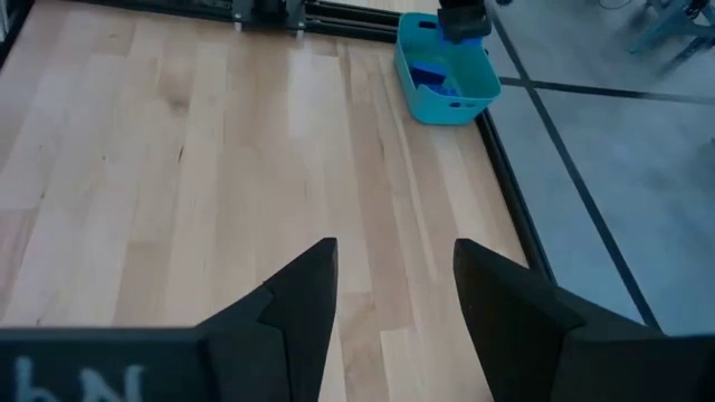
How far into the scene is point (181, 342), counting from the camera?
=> About 35 mm.
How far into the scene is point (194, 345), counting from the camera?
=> About 35 mm.
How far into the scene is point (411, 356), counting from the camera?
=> About 426 mm.
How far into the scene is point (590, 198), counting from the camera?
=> About 1831 mm.
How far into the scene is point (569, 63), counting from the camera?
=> About 2455 mm.
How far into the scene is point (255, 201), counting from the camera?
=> About 477 mm.
